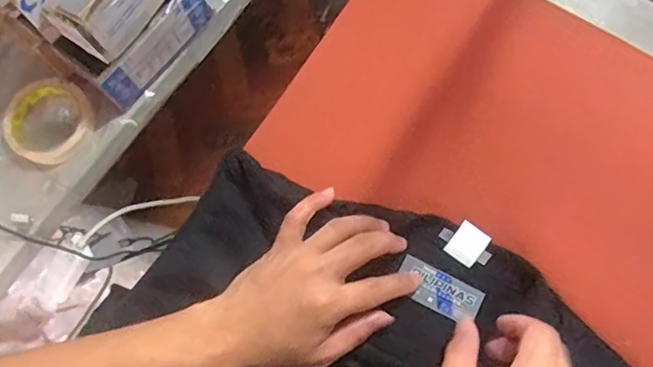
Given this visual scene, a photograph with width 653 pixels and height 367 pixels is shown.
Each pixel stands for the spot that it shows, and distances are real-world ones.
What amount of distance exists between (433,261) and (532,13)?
24.5cm

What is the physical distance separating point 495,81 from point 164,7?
13.48 inches

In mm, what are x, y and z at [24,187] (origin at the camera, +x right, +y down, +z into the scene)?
(-325, 4, 571)

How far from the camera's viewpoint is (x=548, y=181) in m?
0.459

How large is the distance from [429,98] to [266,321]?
0.768 ft

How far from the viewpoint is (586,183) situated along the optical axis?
457 millimetres

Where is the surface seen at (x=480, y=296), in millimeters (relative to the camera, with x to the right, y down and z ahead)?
(122, 89, 418)

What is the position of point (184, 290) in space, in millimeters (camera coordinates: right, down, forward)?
(-118, 89, 443)

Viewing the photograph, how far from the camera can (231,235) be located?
0.446 metres

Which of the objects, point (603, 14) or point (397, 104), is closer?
point (397, 104)

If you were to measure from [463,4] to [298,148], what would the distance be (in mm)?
202

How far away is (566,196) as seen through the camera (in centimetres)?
45.6

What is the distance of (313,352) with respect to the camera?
37.4 cm

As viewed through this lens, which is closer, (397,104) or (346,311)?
(346,311)

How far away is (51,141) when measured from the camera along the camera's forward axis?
24.02 inches

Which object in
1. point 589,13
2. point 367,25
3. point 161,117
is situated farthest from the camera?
point 161,117

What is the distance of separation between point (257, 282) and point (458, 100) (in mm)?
233

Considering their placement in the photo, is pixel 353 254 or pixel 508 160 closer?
pixel 353 254

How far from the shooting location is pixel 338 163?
0.449m

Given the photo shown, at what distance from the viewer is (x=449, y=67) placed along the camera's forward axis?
46.7 centimetres

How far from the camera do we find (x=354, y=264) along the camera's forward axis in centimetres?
38.9

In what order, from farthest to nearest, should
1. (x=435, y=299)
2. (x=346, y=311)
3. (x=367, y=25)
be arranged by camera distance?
(x=367, y=25) > (x=435, y=299) > (x=346, y=311)

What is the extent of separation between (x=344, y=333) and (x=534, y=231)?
7.48 inches
